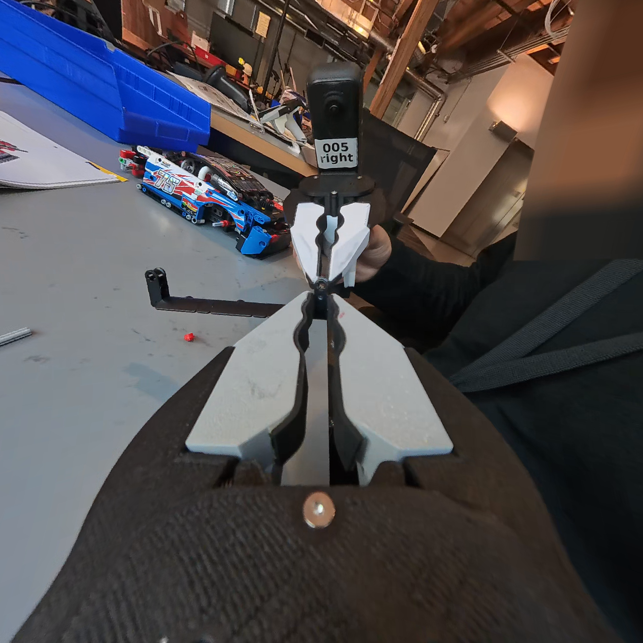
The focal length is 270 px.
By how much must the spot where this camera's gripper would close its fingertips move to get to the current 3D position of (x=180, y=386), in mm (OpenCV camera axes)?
(-93, 58, 26)

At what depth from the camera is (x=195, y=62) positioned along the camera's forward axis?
3.54 metres

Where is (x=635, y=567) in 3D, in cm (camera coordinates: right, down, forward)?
(14.8, 11.6, 12.7)

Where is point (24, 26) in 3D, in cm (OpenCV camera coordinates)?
(-44.8, -44.5, 40.7)

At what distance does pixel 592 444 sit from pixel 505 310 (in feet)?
0.40

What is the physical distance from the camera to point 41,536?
10.6 centimetres

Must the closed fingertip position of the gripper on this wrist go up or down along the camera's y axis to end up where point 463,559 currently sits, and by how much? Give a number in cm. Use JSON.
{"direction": "down", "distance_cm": 5.4}

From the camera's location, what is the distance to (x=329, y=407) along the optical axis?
23.0 centimetres

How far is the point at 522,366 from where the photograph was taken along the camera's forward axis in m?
0.20

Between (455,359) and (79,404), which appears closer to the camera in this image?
(79,404)

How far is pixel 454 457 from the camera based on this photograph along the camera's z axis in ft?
0.20

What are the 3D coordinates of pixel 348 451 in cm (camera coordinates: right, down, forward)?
(0.7, 3.6, 7.5)

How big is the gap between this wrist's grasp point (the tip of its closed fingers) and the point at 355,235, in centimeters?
7.5

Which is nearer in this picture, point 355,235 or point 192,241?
point 355,235

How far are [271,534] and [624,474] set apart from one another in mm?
195

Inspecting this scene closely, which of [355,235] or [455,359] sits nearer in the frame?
[355,235]

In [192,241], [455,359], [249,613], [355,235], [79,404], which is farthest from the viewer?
[192,241]

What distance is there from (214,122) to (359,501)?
83.8cm

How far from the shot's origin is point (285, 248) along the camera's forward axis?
41.4 centimetres

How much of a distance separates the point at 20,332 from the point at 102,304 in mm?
50

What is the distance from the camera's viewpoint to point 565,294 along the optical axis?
0.682ft

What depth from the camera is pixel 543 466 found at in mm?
172

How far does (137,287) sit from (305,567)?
0.25 metres

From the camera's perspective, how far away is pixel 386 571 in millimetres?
43

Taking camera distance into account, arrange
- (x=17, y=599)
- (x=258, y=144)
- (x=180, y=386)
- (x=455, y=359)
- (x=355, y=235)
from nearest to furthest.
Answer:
1. (x=17, y=599)
2. (x=180, y=386)
3. (x=355, y=235)
4. (x=455, y=359)
5. (x=258, y=144)

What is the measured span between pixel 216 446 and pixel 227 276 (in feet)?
0.86

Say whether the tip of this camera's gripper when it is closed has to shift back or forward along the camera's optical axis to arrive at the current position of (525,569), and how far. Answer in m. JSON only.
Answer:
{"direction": "back", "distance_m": 0.109}
